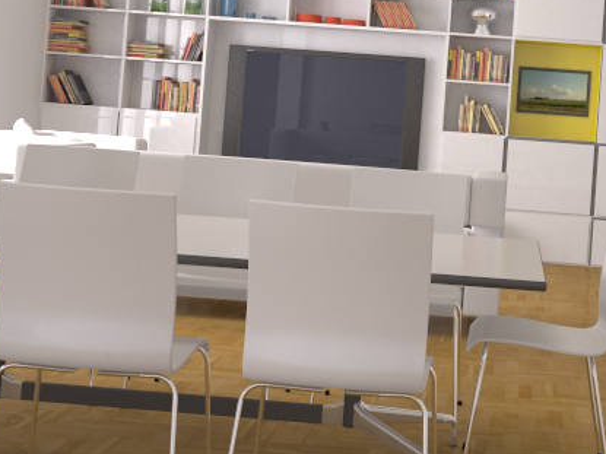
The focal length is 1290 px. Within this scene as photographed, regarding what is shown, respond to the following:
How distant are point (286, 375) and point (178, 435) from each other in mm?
1350

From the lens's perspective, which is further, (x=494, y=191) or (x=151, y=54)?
(x=151, y=54)

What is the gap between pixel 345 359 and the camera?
11.1ft

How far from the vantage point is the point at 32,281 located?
3512 millimetres

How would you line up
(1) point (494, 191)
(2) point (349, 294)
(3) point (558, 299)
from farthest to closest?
(3) point (558, 299), (1) point (494, 191), (2) point (349, 294)

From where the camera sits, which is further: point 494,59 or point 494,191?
point 494,59

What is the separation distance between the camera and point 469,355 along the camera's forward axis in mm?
6395

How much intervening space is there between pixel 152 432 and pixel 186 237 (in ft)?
2.68

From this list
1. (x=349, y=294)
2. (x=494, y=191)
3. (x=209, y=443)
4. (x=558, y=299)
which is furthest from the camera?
(x=558, y=299)

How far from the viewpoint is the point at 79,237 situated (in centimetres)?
343

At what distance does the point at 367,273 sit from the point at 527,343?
93 cm

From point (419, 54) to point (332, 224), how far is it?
772 centimetres

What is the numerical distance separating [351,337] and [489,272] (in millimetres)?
612

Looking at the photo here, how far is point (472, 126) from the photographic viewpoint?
1056cm

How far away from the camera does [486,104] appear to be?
414 inches

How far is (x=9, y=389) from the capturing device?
15.0ft

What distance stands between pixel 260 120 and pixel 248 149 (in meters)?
0.26

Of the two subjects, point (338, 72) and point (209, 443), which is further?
point (338, 72)

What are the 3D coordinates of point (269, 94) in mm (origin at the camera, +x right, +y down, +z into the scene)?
(-282, -1118, 10971)

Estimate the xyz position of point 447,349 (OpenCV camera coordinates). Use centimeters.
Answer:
(72, 61, 652)

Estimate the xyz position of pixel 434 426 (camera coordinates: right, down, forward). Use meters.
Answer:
(0.38, 0.57, 3.81)

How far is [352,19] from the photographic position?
1065 cm

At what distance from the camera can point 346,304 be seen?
133 inches
